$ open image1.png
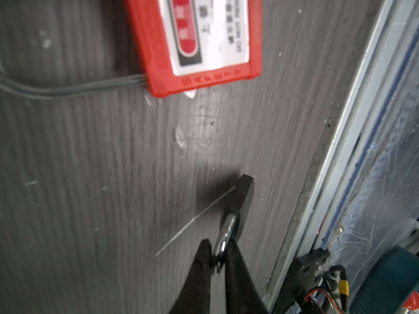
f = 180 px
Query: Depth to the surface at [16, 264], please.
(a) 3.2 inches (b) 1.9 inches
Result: a
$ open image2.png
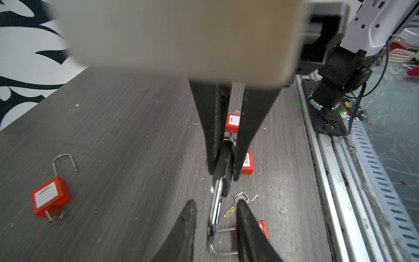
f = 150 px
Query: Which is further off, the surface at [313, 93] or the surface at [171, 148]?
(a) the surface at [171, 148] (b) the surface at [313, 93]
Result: b
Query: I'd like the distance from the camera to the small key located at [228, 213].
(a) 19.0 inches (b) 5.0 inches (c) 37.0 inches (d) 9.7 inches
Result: d
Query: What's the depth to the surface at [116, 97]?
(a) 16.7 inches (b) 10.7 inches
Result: a
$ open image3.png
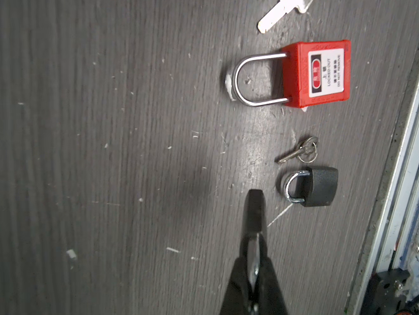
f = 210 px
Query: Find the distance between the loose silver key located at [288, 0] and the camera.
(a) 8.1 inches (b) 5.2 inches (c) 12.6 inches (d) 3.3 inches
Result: b
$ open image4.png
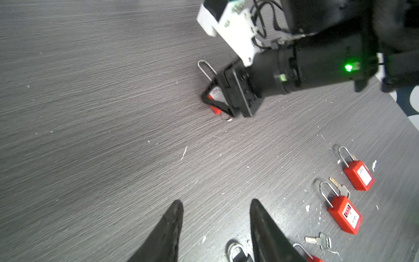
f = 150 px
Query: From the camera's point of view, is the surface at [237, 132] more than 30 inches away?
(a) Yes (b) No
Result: b
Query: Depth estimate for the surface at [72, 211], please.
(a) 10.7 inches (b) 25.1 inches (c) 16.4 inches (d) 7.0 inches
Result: d
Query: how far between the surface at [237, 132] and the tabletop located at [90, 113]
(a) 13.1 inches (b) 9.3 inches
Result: b
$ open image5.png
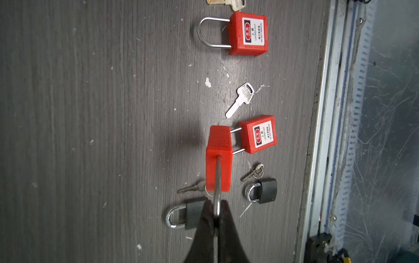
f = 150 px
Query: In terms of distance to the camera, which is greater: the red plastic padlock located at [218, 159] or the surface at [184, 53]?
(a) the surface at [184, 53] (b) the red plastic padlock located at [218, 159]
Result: a
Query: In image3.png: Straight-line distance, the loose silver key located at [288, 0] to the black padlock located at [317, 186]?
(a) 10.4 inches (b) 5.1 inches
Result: b
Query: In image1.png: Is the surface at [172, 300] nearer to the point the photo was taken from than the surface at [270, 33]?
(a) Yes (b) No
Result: b
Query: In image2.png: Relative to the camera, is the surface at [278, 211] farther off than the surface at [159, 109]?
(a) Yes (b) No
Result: b
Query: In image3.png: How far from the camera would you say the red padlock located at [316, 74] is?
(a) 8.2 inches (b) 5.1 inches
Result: b
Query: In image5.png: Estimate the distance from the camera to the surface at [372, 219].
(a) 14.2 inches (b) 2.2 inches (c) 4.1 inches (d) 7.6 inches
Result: a
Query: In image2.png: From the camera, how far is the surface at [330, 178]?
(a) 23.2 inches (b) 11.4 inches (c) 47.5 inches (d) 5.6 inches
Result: b
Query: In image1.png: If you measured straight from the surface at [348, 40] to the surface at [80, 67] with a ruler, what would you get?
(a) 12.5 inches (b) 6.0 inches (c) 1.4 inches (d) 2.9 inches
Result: b
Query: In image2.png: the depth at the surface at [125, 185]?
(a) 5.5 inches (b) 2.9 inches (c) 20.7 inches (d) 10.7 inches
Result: d
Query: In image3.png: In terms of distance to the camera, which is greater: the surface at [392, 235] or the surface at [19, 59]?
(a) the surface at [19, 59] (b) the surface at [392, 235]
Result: b
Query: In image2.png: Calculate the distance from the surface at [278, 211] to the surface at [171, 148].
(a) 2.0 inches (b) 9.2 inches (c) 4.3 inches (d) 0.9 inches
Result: b
